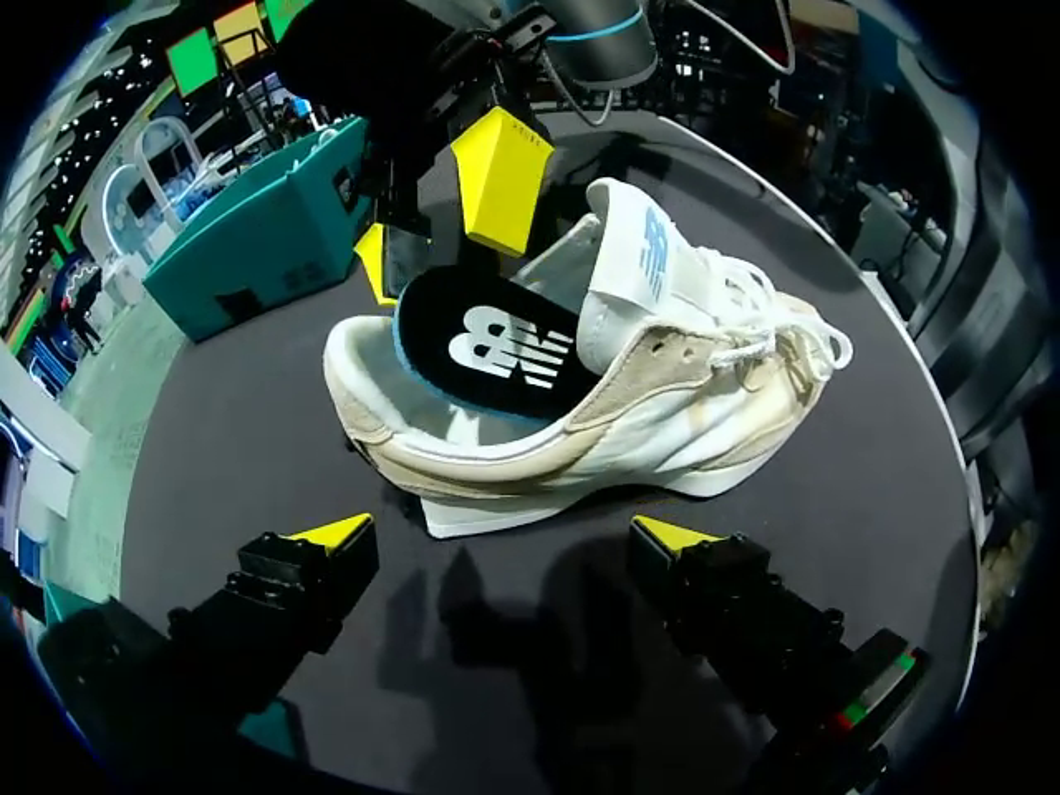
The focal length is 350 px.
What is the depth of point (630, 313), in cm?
9.3
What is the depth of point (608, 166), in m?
0.421
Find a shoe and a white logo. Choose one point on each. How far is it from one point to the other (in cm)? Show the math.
Shoe: at (713, 363), depth ≈ 11.2 cm
White logo: at (499, 343), depth ≈ 12.1 cm
Gap in the image plane ≈ 7.6 cm
Depth gap = 12.1 - 11.2 = 0.9 cm
Total distance = sqrt(gap in the image plane^2 + depth gap^2) = sqrt(7.6^2 + 0.9^2) = 7.7 cm
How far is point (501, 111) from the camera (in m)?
0.083
